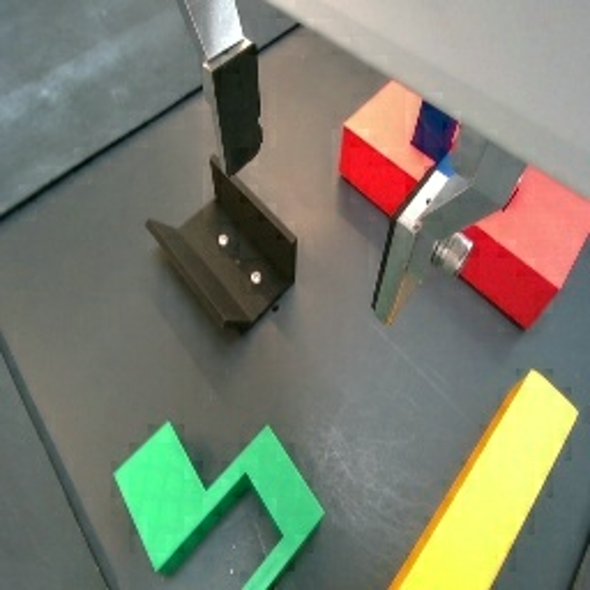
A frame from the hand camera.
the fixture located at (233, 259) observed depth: 14.4 in
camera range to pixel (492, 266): 12.9 in
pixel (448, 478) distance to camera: 11.0 in
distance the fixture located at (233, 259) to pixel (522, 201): 11.0 in
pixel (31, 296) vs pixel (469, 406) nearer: pixel (469, 406)
